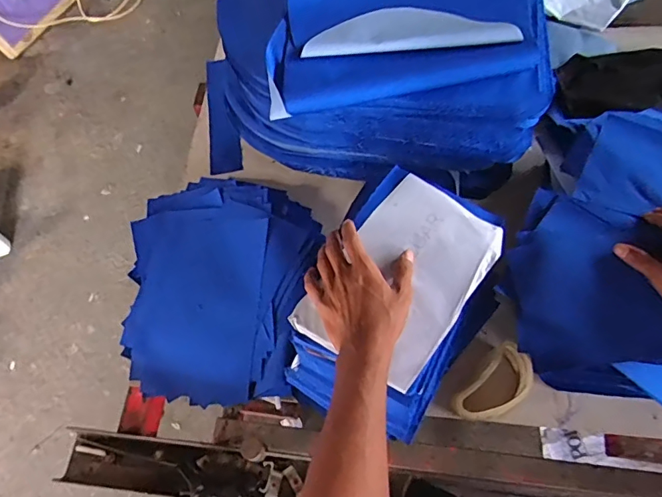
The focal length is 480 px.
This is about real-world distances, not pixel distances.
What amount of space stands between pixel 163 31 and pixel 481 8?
166.8 centimetres

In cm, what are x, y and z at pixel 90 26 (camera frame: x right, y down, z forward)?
(-101.6, -93.9, 202.0)

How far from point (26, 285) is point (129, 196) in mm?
441

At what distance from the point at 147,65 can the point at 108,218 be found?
67.2 centimetres

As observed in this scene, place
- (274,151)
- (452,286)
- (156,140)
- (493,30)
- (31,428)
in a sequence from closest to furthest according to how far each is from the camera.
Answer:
(452,286)
(493,30)
(274,151)
(31,428)
(156,140)

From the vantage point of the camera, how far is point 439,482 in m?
0.59

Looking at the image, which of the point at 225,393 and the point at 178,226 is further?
the point at 178,226

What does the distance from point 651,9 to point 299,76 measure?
2.260 feet

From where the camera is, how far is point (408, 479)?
586 mm

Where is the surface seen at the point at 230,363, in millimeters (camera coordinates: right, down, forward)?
(-135, 154, 640)

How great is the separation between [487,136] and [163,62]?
1.66 m

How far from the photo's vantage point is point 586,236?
1.921 feet

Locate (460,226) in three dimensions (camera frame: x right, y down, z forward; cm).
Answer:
(15.7, -2.7, 58.0)

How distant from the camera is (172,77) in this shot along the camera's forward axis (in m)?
1.88

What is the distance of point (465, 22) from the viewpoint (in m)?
0.60

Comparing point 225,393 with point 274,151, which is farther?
point 274,151

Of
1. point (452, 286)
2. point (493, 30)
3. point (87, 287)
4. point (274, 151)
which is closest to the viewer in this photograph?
point (452, 286)

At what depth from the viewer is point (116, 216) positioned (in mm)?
1674

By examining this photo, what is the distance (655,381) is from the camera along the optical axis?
1.768 ft

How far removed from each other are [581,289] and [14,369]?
1619mm

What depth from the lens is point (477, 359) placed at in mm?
671

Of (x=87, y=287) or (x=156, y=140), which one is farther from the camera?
(x=156, y=140)

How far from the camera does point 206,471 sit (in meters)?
0.58
